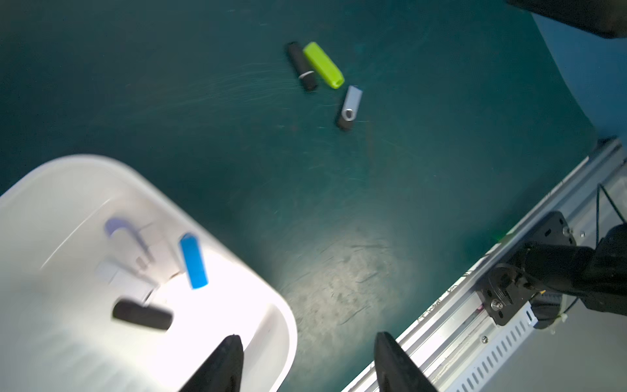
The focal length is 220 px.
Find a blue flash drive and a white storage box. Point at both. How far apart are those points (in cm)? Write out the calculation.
Blue flash drive: at (193, 260), depth ~ 22.9 cm
White storage box: at (51, 190), depth ~ 16.7 cm
Gap in the image plane ~ 10.0 cm
Depth gap = 22.9 - 16.7 = 6.2 cm
Total distance = sqrt(gap in the image plane**2 + depth gap**2) = sqrt(10.0**2 + 6.2**2) = 11.8 cm
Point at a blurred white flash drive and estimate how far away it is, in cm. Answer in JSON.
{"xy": [129, 250], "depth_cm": 22.0}
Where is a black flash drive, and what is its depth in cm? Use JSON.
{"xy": [142, 314], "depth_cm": 21.9}
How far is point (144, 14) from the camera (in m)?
0.235
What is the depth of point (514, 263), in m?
0.324
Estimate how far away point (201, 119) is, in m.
0.244
